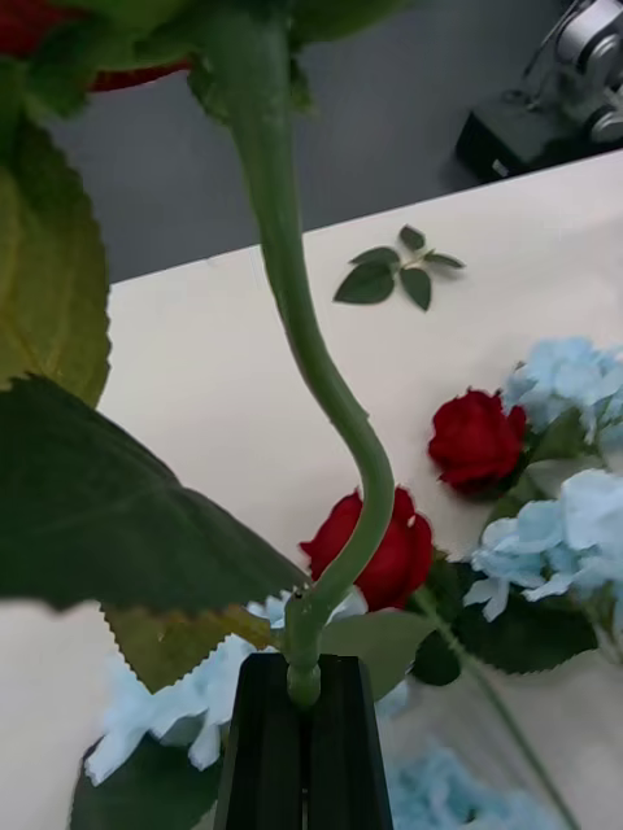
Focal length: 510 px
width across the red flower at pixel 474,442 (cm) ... 6.4
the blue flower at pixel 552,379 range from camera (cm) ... 39.1
